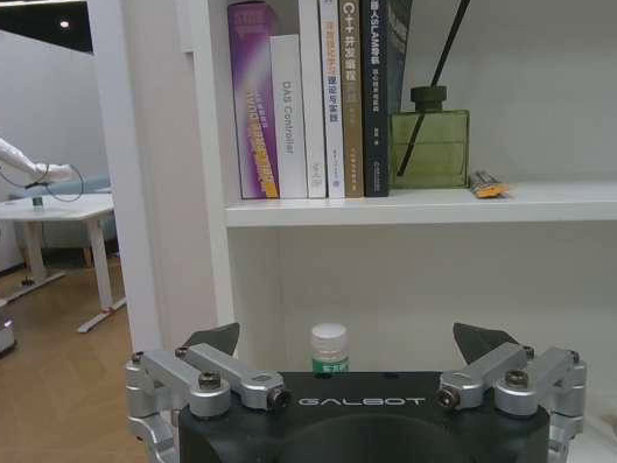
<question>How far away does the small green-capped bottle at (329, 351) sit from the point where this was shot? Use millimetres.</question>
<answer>About 494 millimetres</answer>
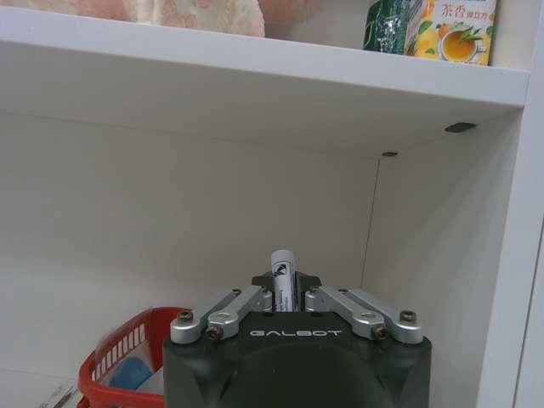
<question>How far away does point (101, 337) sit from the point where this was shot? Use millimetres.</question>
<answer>About 419 millimetres</answer>
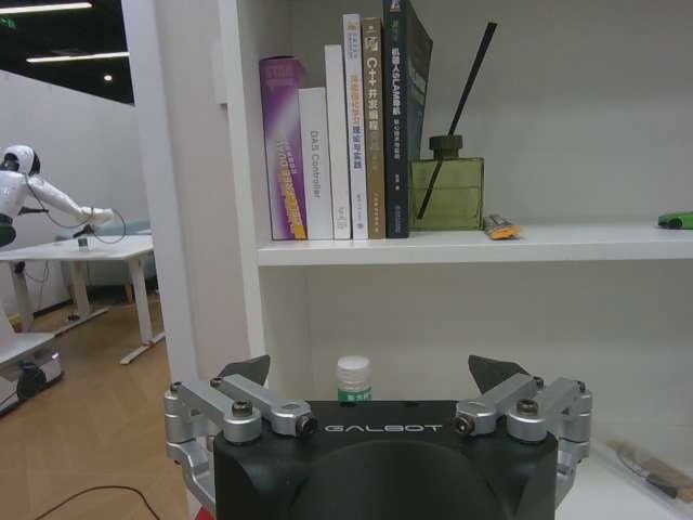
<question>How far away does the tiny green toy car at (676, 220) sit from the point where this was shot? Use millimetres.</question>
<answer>About 469 millimetres</answer>
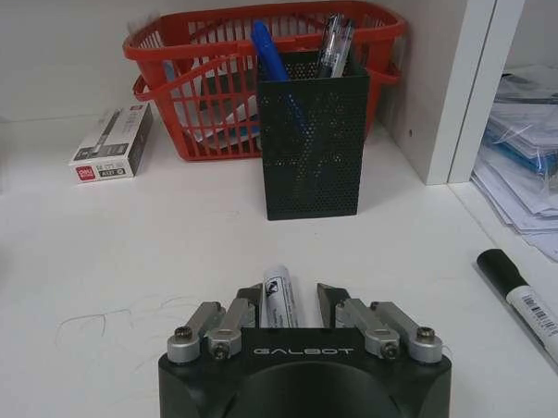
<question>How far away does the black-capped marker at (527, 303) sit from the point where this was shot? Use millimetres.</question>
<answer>About 201 millimetres</answer>
